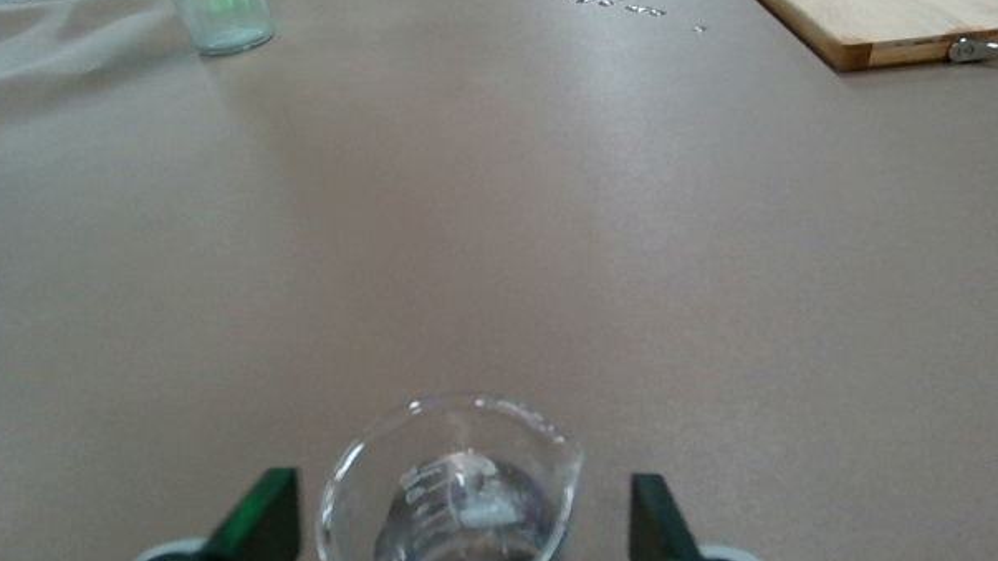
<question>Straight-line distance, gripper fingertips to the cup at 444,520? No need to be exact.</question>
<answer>Distance is 1 inch.</answer>
